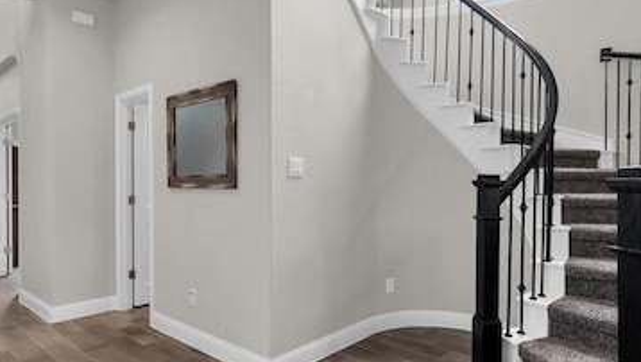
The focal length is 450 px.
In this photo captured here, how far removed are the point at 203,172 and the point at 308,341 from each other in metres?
1.38

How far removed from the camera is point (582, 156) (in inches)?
143

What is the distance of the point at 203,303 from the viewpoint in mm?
3234

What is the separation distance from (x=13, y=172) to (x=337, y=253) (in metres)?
4.71

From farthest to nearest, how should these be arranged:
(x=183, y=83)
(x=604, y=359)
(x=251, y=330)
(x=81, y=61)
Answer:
(x=81, y=61), (x=183, y=83), (x=251, y=330), (x=604, y=359)

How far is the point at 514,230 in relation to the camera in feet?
10.7

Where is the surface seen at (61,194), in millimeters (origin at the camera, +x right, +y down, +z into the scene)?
(-2276, 114, 3910)

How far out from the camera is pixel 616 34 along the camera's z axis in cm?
390

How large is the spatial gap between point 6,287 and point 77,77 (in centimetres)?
284

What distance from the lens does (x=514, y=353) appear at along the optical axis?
241 centimetres

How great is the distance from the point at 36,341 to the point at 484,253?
330cm

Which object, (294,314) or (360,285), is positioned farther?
(360,285)

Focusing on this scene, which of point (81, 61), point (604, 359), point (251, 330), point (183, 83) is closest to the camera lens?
point (604, 359)

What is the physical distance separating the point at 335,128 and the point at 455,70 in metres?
2.04

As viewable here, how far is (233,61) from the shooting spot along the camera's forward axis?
298cm

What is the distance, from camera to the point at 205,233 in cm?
322

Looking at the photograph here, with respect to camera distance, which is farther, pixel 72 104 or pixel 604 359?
pixel 72 104

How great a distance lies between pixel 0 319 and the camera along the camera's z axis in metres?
3.96

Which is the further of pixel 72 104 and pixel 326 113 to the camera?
pixel 72 104

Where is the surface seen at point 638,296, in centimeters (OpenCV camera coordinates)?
(89, 32, 129)

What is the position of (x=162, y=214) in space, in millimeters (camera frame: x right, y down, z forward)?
(-1289, 265, 3629)

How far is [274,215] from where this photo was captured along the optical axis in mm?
2770

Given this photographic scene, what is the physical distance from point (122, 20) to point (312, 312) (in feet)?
10.3
